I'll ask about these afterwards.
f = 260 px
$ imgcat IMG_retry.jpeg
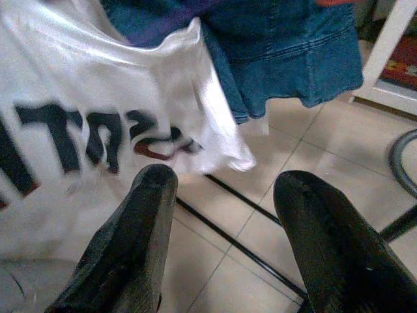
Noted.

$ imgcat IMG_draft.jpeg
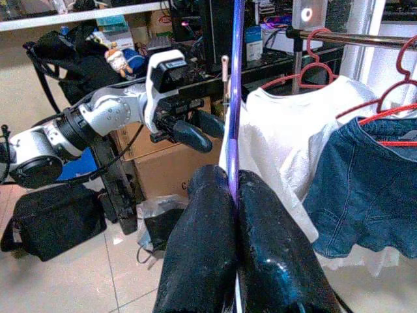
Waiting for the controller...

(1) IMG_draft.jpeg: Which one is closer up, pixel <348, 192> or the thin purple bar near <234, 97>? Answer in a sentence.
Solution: Between pixel <348, 192> and the thin purple bar near <234, 97>, the one more in the foreground is the thin purple bar near <234, 97>.
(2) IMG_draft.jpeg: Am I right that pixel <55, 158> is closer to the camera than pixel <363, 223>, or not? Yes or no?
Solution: yes
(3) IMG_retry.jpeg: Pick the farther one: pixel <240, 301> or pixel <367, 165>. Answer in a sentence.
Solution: From the camera's viewpoint, the farther of pixel <240, 301> and pixel <367, 165> is pixel <367, 165>.
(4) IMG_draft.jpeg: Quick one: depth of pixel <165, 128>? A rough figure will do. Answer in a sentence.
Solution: The camera sees pixel <165, 128> at a depth of 357 mm.
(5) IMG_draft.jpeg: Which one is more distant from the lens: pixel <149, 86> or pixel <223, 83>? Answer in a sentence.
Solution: In terms of distance to the camera, between pixel <149, 86> and pixel <223, 83> the larger belongs to pixel <223, 83>.
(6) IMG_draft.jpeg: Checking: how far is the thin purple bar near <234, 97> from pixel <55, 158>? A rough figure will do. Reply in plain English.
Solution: Straight-line distance, the thin purple bar near <234, 97> to pixel <55, 158>: 350 mm.
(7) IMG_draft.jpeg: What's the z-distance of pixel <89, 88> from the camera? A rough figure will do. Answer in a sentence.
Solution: Looking through the camera, pixel <89, 88> is about 928 mm away.
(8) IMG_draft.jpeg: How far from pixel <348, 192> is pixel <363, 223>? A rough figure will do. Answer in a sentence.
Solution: Pixel <363, 223> and pixel <348, 192> are 80 mm apart.
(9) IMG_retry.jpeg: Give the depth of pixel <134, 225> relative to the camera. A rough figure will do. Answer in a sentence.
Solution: Pixel <134, 225> has a depth from the camera of 64 mm.
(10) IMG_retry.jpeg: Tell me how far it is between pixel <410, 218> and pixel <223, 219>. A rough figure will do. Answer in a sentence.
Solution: The Euclidean distance from pixel <410, 218> to pixel <223, 219> measures 512 mm.
